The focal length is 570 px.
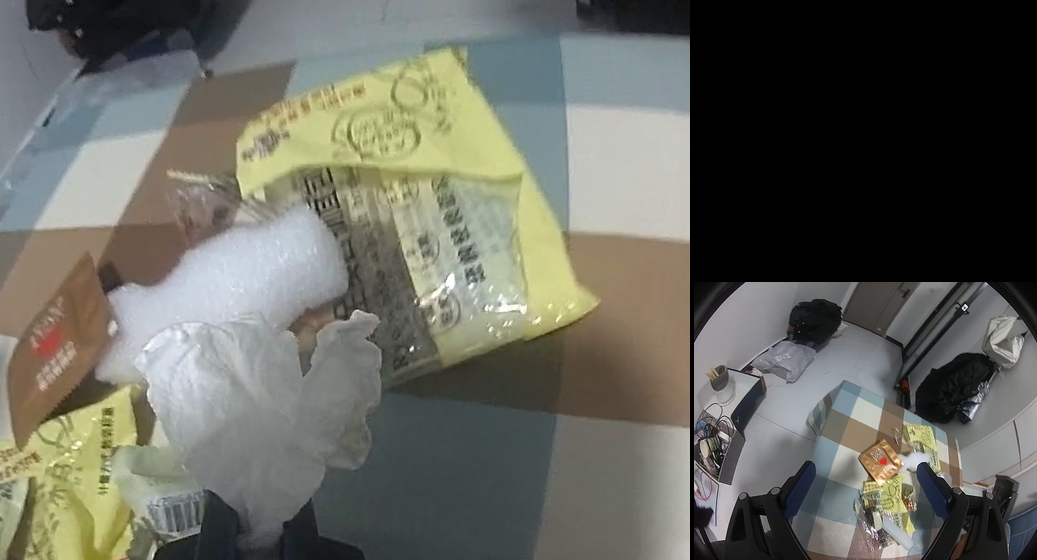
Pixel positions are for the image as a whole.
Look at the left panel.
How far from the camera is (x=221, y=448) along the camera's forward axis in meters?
0.102

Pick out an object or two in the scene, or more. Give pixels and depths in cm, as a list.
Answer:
- crumpled white tissue (271, 408): 10.5 cm
- big yellow packet (413, 205): 17.7 cm
- brown sachet (59, 353): 18.4 cm

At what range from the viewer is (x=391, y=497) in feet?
0.476

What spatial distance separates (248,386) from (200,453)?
0.016 metres

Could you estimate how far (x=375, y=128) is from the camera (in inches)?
7.80

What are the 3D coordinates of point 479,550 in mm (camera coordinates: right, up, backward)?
(36, -67, -131)

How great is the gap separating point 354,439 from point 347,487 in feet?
0.151

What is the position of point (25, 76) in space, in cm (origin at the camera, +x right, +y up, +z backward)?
(-67.6, 47.1, -105.8)

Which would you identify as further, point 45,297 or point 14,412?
point 45,297

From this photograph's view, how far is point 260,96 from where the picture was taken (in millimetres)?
262

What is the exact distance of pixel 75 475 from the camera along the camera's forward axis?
0.512 feet

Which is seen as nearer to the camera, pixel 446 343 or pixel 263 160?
pixel 446 343

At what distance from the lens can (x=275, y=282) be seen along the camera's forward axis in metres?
0.161

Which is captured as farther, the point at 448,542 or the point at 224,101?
the point at 224,101

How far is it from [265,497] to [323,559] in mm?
17

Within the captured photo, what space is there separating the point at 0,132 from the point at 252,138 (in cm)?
106.3

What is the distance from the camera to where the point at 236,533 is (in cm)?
9.4

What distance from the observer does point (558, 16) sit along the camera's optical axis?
923 mm
